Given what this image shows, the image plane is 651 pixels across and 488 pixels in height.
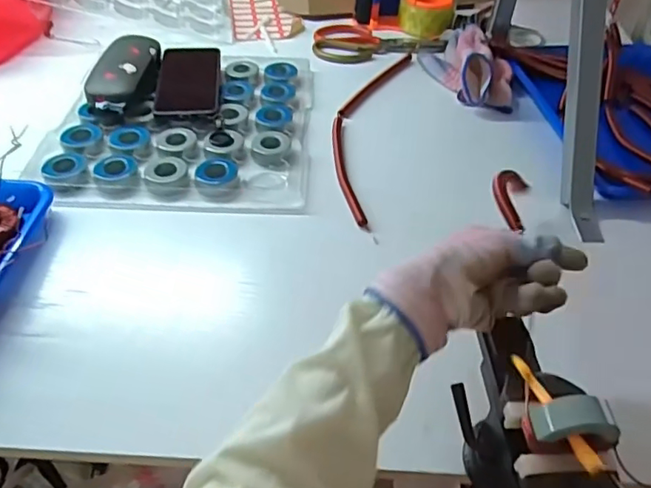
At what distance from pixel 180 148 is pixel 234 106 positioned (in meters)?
0.094

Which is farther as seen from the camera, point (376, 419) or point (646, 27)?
point (646, 27)

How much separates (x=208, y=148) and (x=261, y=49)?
0.260 m

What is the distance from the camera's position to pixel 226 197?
0.579 meters

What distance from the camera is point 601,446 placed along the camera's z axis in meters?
0.300

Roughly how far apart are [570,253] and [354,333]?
0.182 meters

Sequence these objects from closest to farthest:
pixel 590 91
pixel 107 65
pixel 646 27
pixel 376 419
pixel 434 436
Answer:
1. pixel 376 419
2. pixel 434 436
3. pixel 590 91
4. pixel 107 65
5. pixel 646 27

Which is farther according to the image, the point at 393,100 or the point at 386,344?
the point at 393,100

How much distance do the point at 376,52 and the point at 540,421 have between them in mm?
635

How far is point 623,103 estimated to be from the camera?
72.3cm

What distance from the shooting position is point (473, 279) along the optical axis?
0.356 m

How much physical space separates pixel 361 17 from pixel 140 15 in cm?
33.8

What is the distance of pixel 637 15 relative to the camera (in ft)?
7.586

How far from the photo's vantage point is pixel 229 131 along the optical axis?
2.063 ft

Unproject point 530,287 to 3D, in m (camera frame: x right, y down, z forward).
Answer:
(0.131, 0.028, 0.349)

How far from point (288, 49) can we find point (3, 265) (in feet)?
1.667

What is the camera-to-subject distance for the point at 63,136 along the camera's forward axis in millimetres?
621

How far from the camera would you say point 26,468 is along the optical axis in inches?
31.32

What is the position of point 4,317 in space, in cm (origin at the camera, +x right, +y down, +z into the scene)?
(-27.6, 6.3, 47.1)

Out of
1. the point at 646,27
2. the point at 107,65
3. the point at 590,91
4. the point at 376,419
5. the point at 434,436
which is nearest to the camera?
the point at 376,419

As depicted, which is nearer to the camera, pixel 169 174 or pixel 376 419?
pixel 376 419

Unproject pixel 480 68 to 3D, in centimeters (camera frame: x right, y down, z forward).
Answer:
(20.3, -23.0, 71.2)

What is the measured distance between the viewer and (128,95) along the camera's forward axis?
0.649 meters
